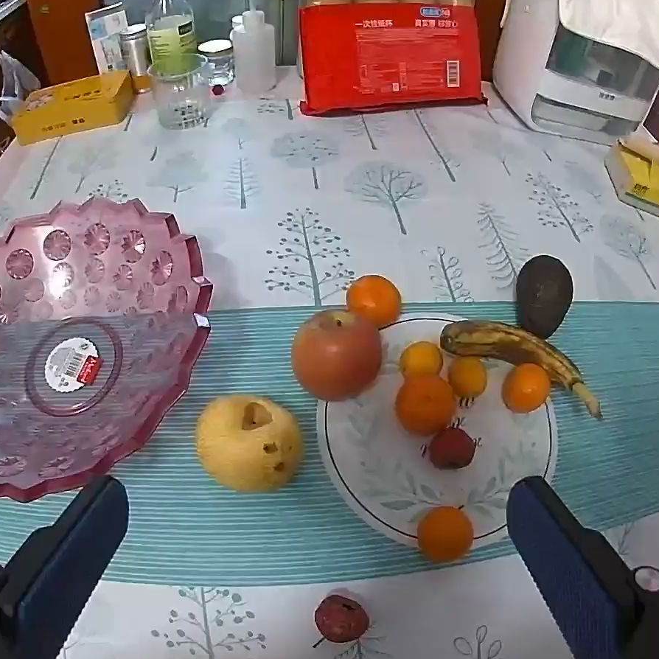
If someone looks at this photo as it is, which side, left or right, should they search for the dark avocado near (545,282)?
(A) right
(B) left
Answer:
A
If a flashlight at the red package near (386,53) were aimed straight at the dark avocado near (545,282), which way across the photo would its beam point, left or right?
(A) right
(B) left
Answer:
A
